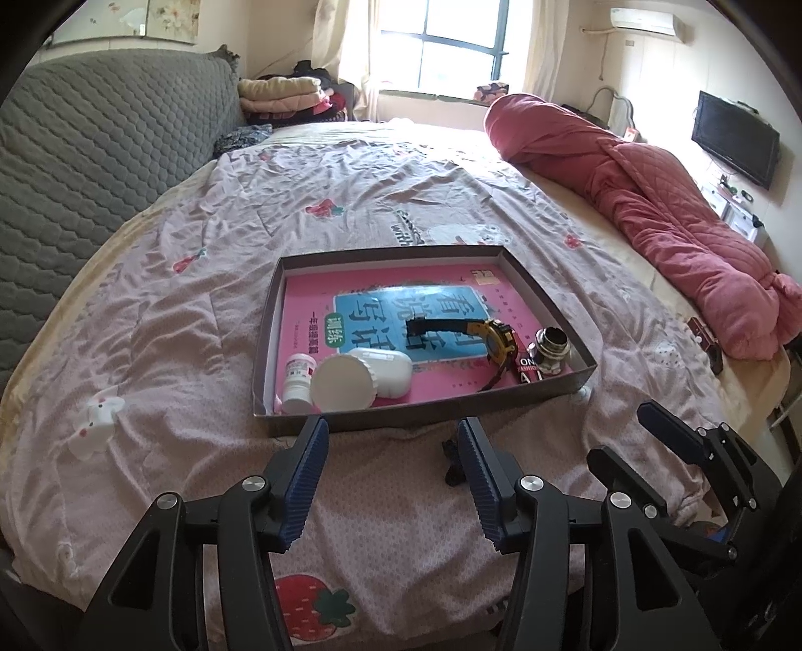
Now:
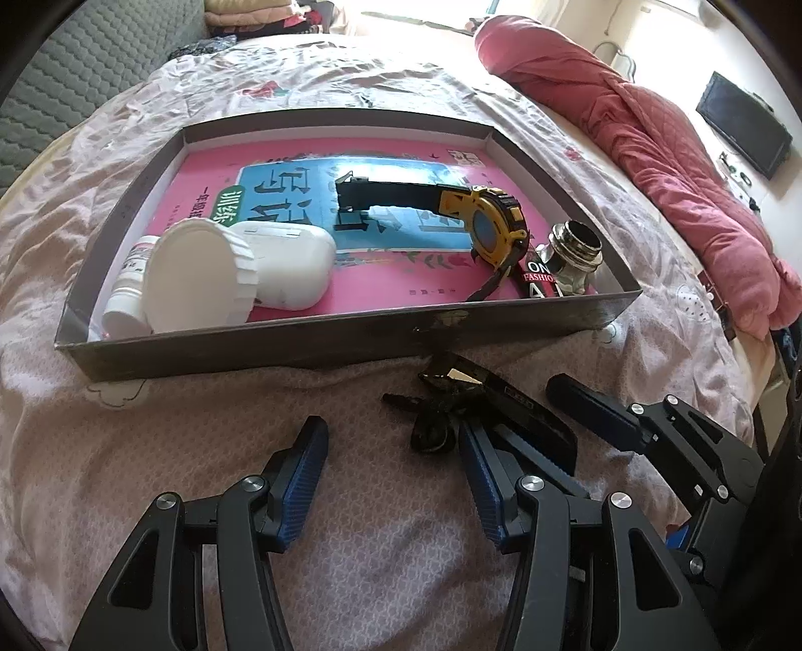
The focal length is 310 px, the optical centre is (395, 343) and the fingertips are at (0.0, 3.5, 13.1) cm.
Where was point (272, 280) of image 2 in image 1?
[383, 384]
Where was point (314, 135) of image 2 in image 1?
[378, 267]
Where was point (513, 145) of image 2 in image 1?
[516, 262]
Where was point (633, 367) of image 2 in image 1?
[592, 415]
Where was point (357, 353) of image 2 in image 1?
[427, 419]
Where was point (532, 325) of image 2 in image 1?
[525, 396]
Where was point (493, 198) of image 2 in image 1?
[496, 328]
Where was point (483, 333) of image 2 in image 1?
[493, 405]
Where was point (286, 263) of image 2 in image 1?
[389, 375]
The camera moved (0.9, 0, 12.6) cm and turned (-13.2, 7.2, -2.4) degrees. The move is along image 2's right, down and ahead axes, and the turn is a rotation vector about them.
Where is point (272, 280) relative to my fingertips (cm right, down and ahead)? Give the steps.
In image 1: (383, 384)
Lens distortion: too large to triangulate
Estimated depth: about 11.5 cm
Right of the camera: about -4.9 cm
Down from the camera: about -2.5 cm
From the fingertips = (right, down, depth) - fingertips = (-4.9, -2.5, 11.5) - (0.0, 3.5, 13.1) = (-4.9, -6.0, -1.6) cm
Is that point where the fingertips would close? no
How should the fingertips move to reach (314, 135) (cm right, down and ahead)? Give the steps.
In image 1: (378, 267)
Lens distortion: too large to triangulate
Estimated depth: about 22.2 cm
Right of the camera: about -7.2 cm
Down from the camera: about -18.4 cm
From the fingertips = (right, down, depth) - fingertips = (-7.2, -18.4, 22.2) - (0.0, 3.5, 13.1) = (-7.2, -21.9, 9.1) cm
Is that point where the fingertips would close? no
